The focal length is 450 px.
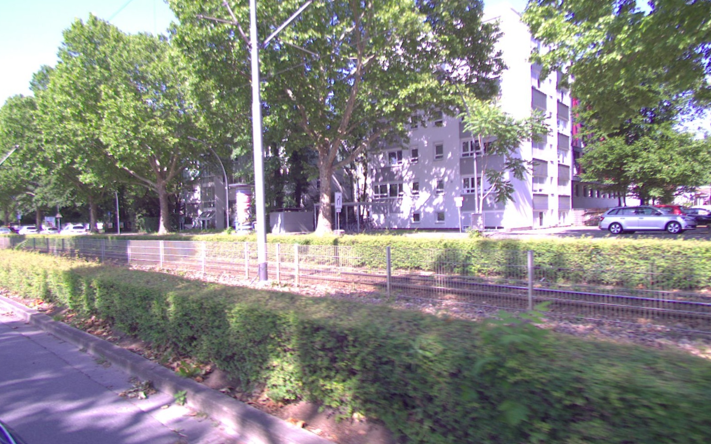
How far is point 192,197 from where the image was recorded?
217 feet

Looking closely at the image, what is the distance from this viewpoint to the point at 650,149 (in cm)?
3634

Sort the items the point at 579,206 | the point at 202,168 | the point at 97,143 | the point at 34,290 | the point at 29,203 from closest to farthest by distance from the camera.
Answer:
the point at 34,290
the point at 97,143
the point at 579,206
the point at 202,168
the point at 29,203

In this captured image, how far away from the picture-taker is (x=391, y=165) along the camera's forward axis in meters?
45.1

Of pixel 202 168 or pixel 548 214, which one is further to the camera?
pixel 202 168

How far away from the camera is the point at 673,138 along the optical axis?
35.5 metres

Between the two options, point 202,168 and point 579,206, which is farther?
point 202,168

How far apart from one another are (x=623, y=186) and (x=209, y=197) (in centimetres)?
4999

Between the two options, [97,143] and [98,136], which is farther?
[97,143]

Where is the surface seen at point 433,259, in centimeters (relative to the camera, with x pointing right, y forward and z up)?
(190, 1083, -89)

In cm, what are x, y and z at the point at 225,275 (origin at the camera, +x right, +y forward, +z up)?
(-376, 1307, -150)

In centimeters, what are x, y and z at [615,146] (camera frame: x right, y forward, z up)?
(2141, 3620, 601)

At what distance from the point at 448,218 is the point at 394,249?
26272 mm

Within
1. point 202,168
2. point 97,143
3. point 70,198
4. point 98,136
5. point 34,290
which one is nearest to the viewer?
point 34,290

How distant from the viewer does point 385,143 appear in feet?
109

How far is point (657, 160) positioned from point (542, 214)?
9.91 metres

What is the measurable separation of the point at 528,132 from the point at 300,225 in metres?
23.7

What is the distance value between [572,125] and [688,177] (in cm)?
1100

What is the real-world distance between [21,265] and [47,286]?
2042 millimetres

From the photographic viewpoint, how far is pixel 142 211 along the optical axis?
58.7m

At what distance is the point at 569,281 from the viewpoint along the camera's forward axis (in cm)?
881

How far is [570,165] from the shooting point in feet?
144

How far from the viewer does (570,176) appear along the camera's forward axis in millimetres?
43931
